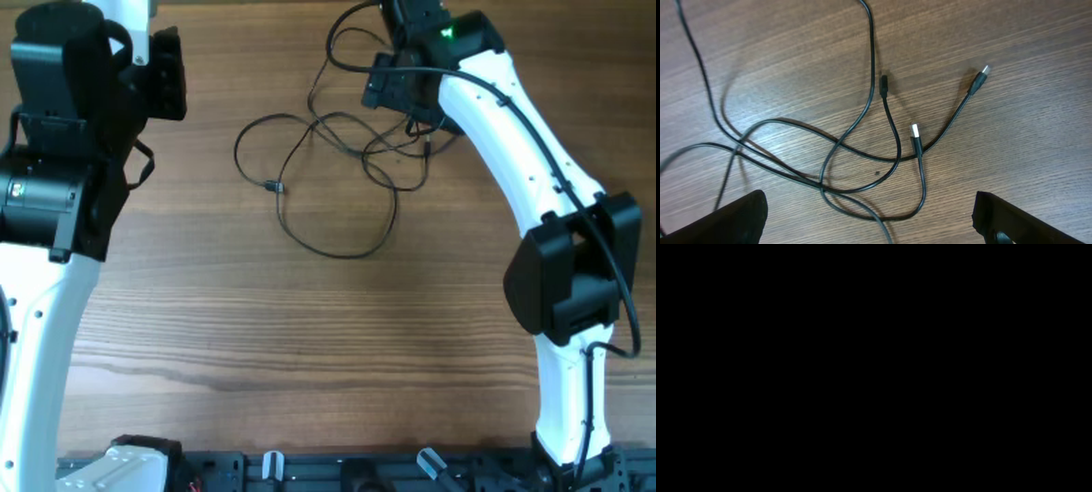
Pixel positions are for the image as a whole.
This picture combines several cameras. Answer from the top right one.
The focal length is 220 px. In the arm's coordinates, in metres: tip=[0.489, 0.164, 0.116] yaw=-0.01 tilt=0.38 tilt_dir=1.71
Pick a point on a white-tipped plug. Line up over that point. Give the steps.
White-tipped plug: at (916, 130)
Going straight down, the gripper lands at: (881, 149)
Offset right in the image: about 0.033 m
Offset up in the image: about 0.020 m
Image right, in the arm's axes = (cos(yaw), sin(yaw)) = (cos(-0.01), sin(-0.01)) = (1.000, -0.010)
Image up, in the arm's axes = (-sin(yaw), cos(yaw)) = (0.010, 1.000)
Move = offset right * image right + offset up * image up = 0.033 * (1.000, -0.010) + 0.020 * (0.010, 1.000) = (0.033, 0.020) m
Target = tip + move = (0.489, 0.164) + (0.033, 0.020) = (0.522, 0.184) m
Length of the move = sqrt(0.033^2 + 0.020^2) = 0.039 m
Lined up before the move (within 0.02 m)? 0.039 >= 0.02, so no
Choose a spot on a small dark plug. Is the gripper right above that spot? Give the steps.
Small dark plug: at (884, 86)
Going straight down, the gripper lands at: (881, 149)
Offset right in the image: about 0.002 m
Offset up in the image: about 0.061 m
Image right, in the arm's axes = (cos(yaw), sin(yaw)) = (cos(-0.01), sin(-0.01)) = (1.000, -0.010)
Image up, in the arm's axes = (-sin(yaw), cos(yaw)) = (0.010, 1.000)
Move = offset right * image right + offset up * image up = 0.002 * (1.000, -0.010) + 0.061 * (0.010, 1.000) = (0.003, 0.061) m
Target = tip + move = (0.489, 0.164) + (0.003, 0.061) = (0.492, 0.225) m
Length of the move = sqrt(0.003^2 + 0.061^2) = 0.061 m
Lined up (within 0.02 m)? 0.061 >= 0.02, so no
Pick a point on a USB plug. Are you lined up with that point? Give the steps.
USB plug: at (983, 73)
Going straight down, the gripper lands at: (881, 149)
Offset right in the image: about 0.090 m
Offset up in the image: about 0.072 m
Image right, in the arm's axes = (cos(yaw), sin(yaw)) = (cos(-0.01), sin(-0.01)) = (1.000, -0.010)
Image up, in the arm's axes = (-sin(yaw), cos(yaw)) = (0.010, 1.000)
Move = offset right * image right + offset up * image up = 0.090 * (1.000, -0.010) + 0.072 * (0.010, 1.000) = (0.091, 0.071) m
Target = tip + move = (0.489, 0.164) + (0.091, 0.071) = (0.580, 0.235) m
Length of the move = sqrt(0.091^2 + 0.071^2) = 0.115 m
Lined up (within 0.02 m)? 0.115 >= 0.02, so no
